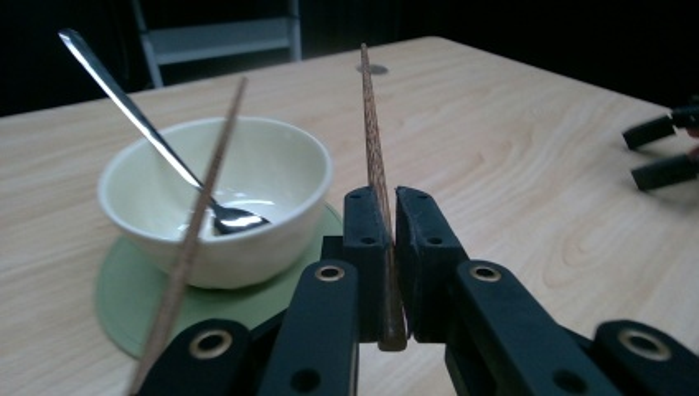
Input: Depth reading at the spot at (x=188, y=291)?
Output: 8.3in
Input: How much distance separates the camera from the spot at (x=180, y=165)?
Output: 8.6in
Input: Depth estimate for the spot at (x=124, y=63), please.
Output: 60.6in
